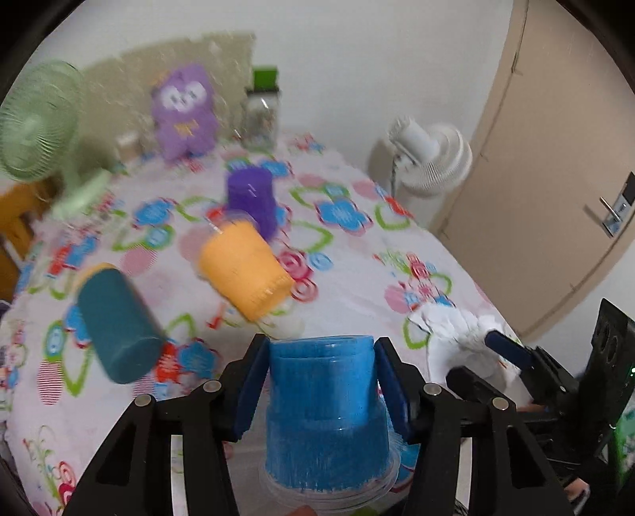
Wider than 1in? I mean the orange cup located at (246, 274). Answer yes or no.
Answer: Yes
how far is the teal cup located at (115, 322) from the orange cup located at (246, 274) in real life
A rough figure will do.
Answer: Close to 5in.
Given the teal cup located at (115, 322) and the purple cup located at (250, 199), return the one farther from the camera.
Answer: My answer is the purple cup.
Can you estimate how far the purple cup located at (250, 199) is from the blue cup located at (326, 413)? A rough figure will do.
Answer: I get 8in.
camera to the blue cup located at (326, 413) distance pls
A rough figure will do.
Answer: The camera is 3in from the blue cup located at (326, 413).
